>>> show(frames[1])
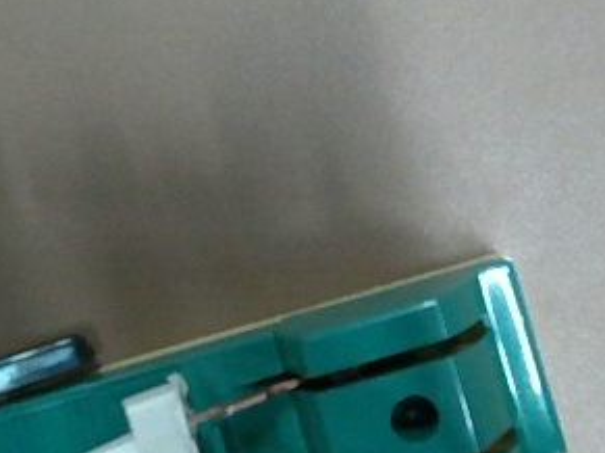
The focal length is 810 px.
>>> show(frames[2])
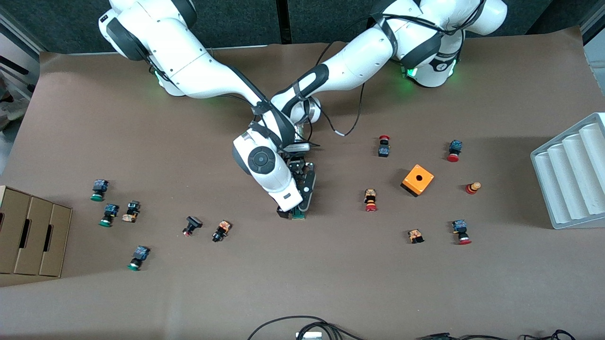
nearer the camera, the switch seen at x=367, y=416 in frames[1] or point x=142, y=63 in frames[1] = switch seen at x=367, y=416 in frames[1]
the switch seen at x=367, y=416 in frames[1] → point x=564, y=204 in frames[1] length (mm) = 77
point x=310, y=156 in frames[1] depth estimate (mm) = 194
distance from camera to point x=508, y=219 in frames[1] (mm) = 191
